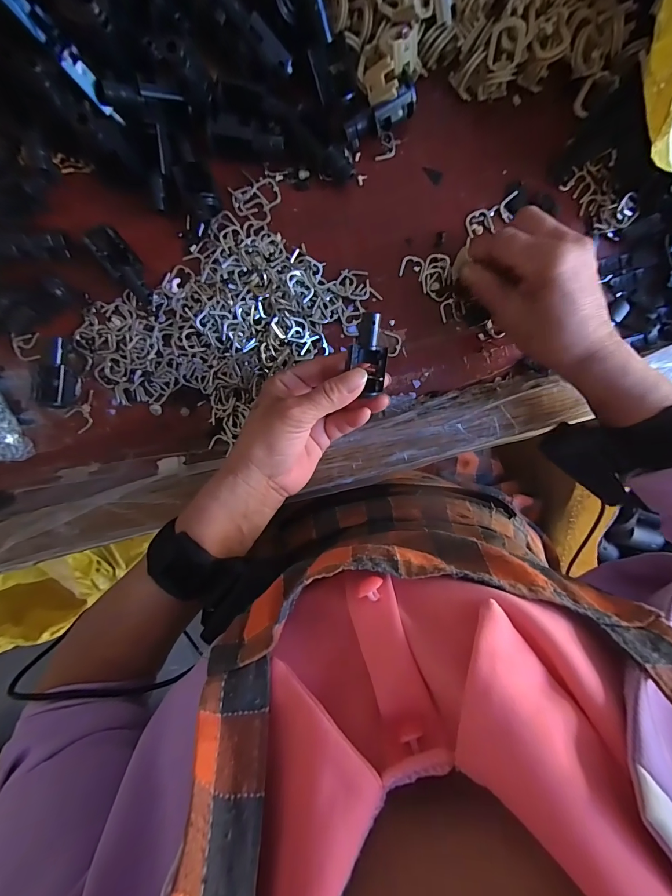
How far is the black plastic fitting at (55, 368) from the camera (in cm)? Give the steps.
Edge pixels: (57, 336), (57, 409)
True span ≈ 5.7 cm
Span in the image = 409 - 336 = 73 px
Focal length ≈ 360 px
Distance from the camera = focal length * true span / span in the image = 360 * 5.7 / 73 = 28.1 cm
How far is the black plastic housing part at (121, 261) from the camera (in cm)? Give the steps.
Edge pixels: (89, 229), (150, 304)
True span ≈ 7.1 cm
Span in the image = sqrt((150 - 89)^2 + (304 - 229)^2) = 97 px
Distance from the camera = focal length * true span / span in the image = 360 * 7.1 / 97 = 26.4 cm
